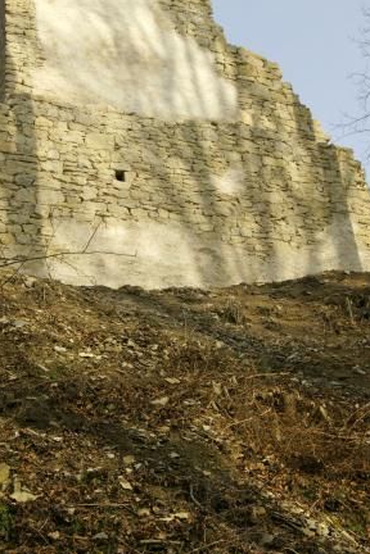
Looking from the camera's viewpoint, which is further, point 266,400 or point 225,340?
point 225,340

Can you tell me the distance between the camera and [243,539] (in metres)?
4.08

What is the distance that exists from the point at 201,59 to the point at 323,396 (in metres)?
7.86

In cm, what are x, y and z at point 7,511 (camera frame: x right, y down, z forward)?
(-95, 126, 410)

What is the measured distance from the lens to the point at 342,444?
17.1ft

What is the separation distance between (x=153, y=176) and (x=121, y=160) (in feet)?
1.67

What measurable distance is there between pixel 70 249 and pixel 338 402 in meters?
5.07

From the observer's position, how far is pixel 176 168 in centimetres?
1135

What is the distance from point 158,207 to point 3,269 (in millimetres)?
3233

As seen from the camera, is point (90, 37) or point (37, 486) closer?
point (37, 486)

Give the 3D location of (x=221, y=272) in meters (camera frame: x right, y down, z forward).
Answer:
(0.52, -0.06, 10.97)

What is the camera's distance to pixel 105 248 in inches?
405

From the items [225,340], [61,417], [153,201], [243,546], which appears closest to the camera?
[243,546]

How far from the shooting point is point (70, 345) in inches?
255

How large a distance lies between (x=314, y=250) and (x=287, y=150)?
1734mm

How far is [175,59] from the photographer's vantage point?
12257mm

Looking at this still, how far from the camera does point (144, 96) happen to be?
11.7 m

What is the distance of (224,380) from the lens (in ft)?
20.0

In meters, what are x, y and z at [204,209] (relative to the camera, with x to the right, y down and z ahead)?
(0.29, -0.97, 11.26)

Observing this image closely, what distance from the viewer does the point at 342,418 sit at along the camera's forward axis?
5625 millimetres

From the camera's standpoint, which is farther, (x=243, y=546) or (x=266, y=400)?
(x=266, y=400)

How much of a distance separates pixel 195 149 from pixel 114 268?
252 centimetres

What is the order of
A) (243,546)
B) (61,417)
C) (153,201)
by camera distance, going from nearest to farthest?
(243,546)
(61,417)
(153,201)
